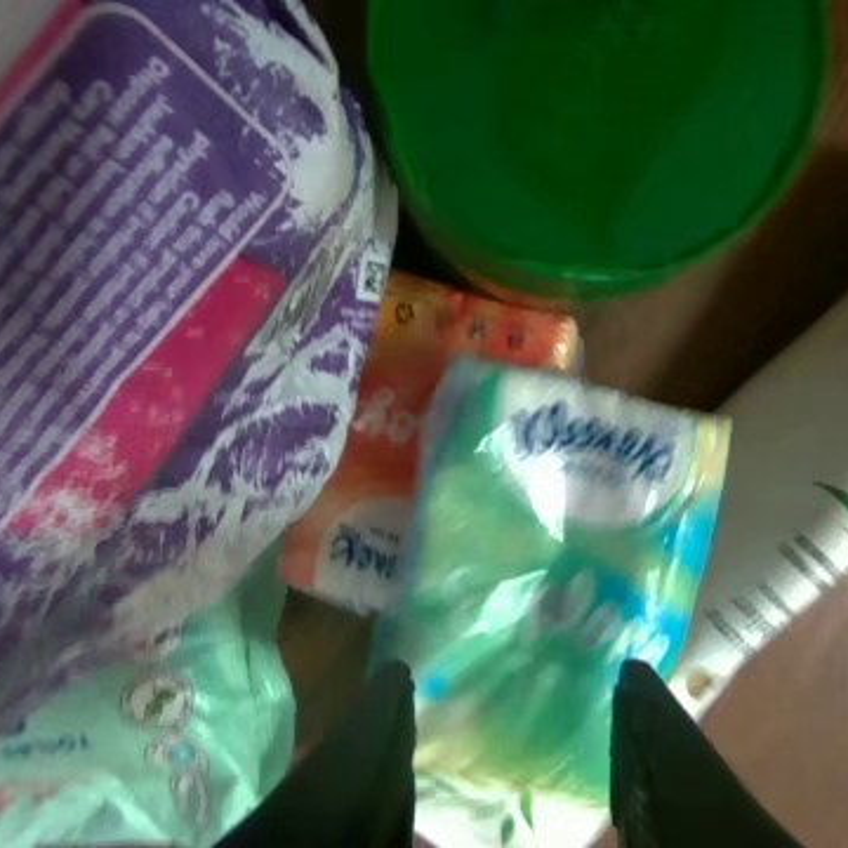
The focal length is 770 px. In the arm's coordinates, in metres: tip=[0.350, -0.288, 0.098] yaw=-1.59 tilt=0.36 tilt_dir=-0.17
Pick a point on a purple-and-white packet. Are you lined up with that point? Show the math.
Purple-and-white packet: at (78, 196)
Where the gripper would land: (492, 613)
Offset right in the picture ~ -0.038 m
Offset up in the picture ~ 0.055 m
Picture right, in the arm's axes = (cos(yaw), sin(yaw)) = (cos(-1.59), sin(-1.59)) = (-0.019, -1.000)
Picture up, in the arm's axes = (-sin(yaw), cos(yaw)) = (1.000, -0.019)
Move = offset right * picture right + offset up * picture up = -0.038 * (-0.019, -1.000) + 0.055 * (1.000, -0.019) = (0.056, 0.037) m
Target = tip + move = (0.350, -0.288) + (0.056, 0.037) = (0.406, -0.251) m
Distance to move = sqrt(0.056**2 + 0.037**2) = 0.067 m
Lined up (within 0.02 m)? 0.067 >= 0.02, so no
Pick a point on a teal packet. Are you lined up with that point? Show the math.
Teal packet: at (571, 469)
Where the gripper would land: (492, 613)
Offset right in the picture ~ 0.013 m
Offset up in the picture ~ 0.024 m
Picture right, in the arm's axes = (cos(yaw), sin(yaw)) = (cos(-1.59), sin(-1.59)) = (-0.019, -1.000)
Picture up, in the arm's axes = (-sin(yaw), cos(yaw)) = (1.000, -0.019)
Move = offset right * picture right + offset up * picture up = 0.013 * (-0.019, -1.000) + 0.024 * (1.000, -0.019) = (0.024, -0.013) m
Target = tip + move = (0.350, -0.288) + (0.024, -0.013) = (0.374, -0.301) m
Distance to move = sqrt(0.024**2 + (-0.013)**2) = 0.027 m
Lined up (within 0.02 m)? 0.027 >= 0.02, so no
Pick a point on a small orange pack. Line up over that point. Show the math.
Small orange pack: at (441, 321)
Where the gripper would land: (492, 613)
Offset right in the picture ~ -0.010 m
Offset up in the picture ~ 0.050 m
Picture right, in the arm's axes = (cos(yaw), sin(yaw)) = (cos(-1.59), sin(-1.59)) = (-0.019, -1.000)
Picture up, in the arm's axes = (-sin(yaw), cos(yaw)) = (1.000, -0.019)
Move = offset right * picture right + offset up * picture up = -0.010 * (-0.019, -1.000) + 0.050 * (1.000, -0.019) = (0.050, 0.009) m
Target = tip + move = (0.350, -0.288) + (0.050, 0.009) = (0.400, -0.279) m
Distance to move = sqrt(0.050**2 + 0.009**2) = 0.051 m
Lined up already (within 0.02 m)? 0.051 >= 0.02, so no
